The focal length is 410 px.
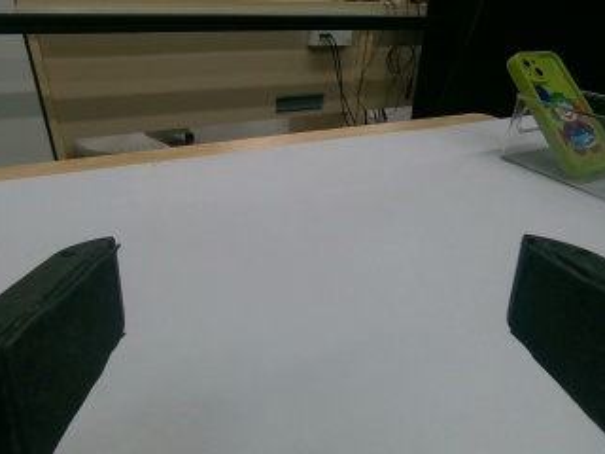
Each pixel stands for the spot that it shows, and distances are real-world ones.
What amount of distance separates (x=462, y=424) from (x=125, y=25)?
1.098 m

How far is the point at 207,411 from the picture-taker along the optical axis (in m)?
0.182

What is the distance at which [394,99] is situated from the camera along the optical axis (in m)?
1.841

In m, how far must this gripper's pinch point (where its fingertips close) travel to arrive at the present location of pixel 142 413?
0.123

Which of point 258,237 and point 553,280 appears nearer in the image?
point 553,280

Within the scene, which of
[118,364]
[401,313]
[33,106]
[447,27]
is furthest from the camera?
[447,27]

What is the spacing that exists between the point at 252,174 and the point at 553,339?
0.354m

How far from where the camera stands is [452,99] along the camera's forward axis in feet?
4.917

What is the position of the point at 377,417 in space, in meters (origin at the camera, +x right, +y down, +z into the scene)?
(0.033, 0.086, 0.188)

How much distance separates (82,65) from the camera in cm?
122.3

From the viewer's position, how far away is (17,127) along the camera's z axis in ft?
3.934

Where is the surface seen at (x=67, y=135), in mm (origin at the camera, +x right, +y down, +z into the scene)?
(-784, -305, 1303)

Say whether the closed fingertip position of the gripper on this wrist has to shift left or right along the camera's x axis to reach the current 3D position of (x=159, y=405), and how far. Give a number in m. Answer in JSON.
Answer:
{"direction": "left", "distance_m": 0.066}

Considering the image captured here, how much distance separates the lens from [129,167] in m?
0.412

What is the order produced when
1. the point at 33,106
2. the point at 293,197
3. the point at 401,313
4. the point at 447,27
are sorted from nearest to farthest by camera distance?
the point at 401,313, the point at 293,197, the point at 33,106, the point at 447,27

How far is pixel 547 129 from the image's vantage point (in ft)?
1.472

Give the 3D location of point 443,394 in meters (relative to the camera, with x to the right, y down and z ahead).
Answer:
(0.067, 0.080, 0.201)

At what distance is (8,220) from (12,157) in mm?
1170

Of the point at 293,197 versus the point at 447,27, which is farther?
the point at 447,27

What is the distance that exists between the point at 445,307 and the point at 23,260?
27.9 centimetres

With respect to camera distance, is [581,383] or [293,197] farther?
[293,197]

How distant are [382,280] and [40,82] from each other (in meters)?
1.333

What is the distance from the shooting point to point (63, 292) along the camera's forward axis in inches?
2.65

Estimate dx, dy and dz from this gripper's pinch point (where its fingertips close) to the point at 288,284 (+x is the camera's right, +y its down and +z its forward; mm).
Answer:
(-11, 30, 151)

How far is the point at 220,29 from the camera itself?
1.080 meters

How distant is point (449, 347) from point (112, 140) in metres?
1.442

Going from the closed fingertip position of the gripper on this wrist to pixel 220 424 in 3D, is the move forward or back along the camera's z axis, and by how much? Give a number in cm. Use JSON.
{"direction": "forward", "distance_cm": 6.3}
